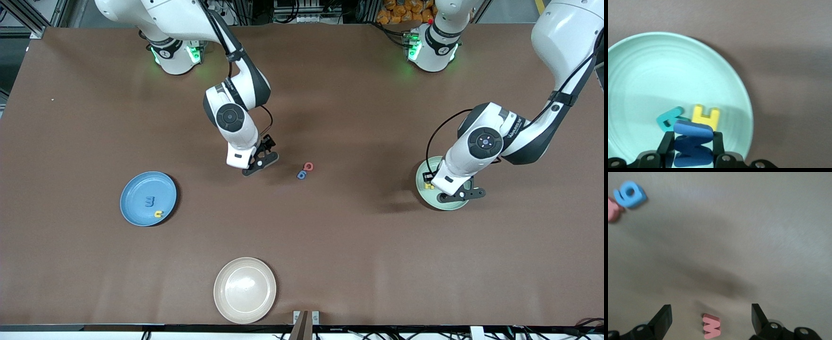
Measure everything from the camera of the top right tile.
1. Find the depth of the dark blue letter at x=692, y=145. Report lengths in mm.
approx. 150mm
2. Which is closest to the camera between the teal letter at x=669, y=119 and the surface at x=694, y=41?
the surface at x=694, y=41
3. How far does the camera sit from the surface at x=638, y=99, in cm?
approx. 23.5cm
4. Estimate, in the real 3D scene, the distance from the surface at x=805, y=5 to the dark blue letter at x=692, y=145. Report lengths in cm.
approx. 17.8cm
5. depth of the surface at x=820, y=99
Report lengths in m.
approx. 0.226m
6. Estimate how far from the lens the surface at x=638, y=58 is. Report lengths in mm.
approx. 220mm
